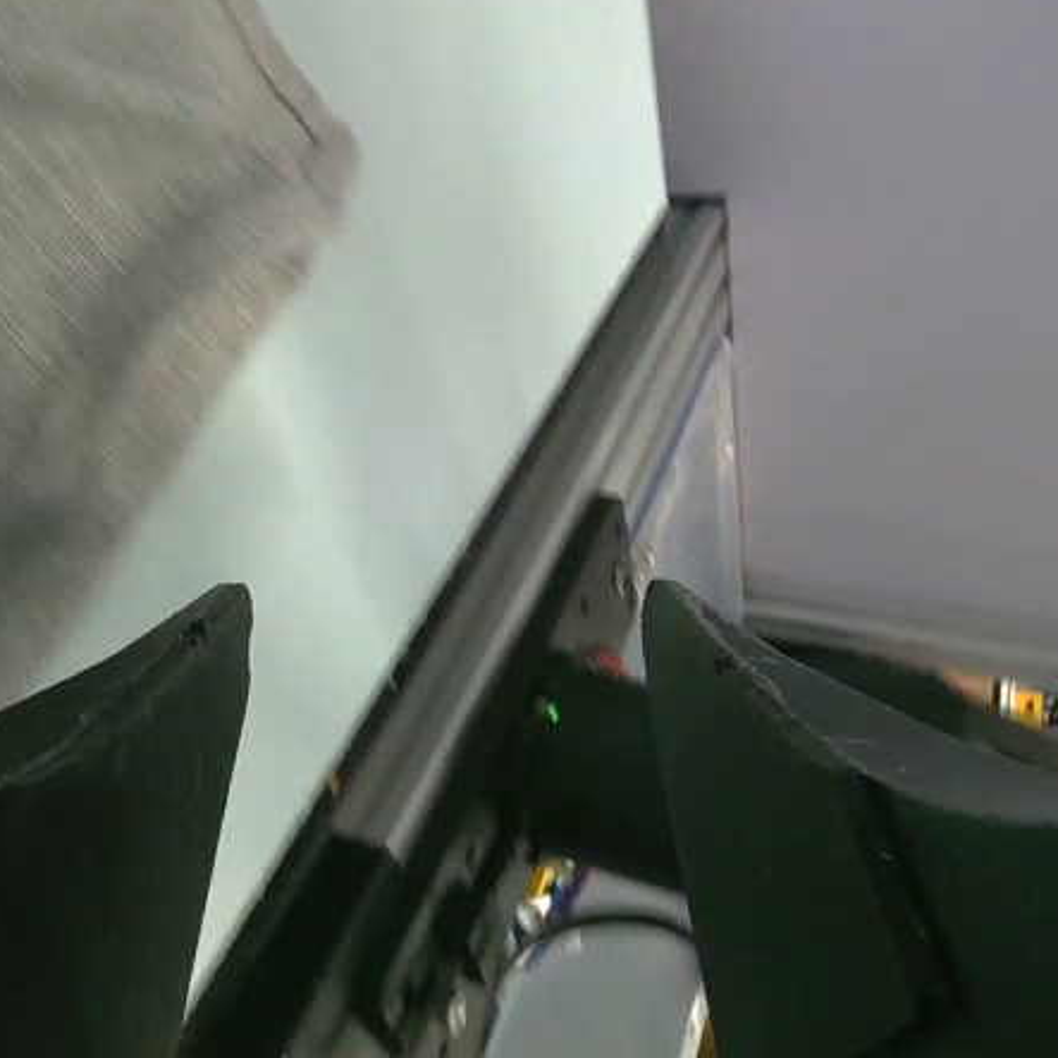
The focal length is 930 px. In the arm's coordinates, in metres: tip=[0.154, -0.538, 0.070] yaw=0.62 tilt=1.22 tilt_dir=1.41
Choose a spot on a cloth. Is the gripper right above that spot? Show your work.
Cloth: pixel (13, 163)
Where the gripper would land: (194, 557)
Gap right in the picture ≈ -0.035 m
Gap up in the picture ≈ 0.064 m
Picture right, in the arm's axes = (cos(yaw), sin(yaw)) = (cos(0.62), sin(0.62)) = (0.814, 0.581)
Picture up, in the arm's axes = (-sin(yaw), cos(yaw)) = (-0.581, 0.814)
Move = gap right × picture right + gap up × picture up = -0.035 × (0.814, 0.581) + 0.064 × (-0.581, 0.814) = (-0.066, 0.032) m
Goal = tip + move = (0.154, -0.538) + (-0.066, 0.032) = (0.088, -0.506) m
Distance to move = √((-0.066)² + 0.032²) = 0.073 m
Lined up (within 0.02 m)? 0.073 ≥ 0.02, so no
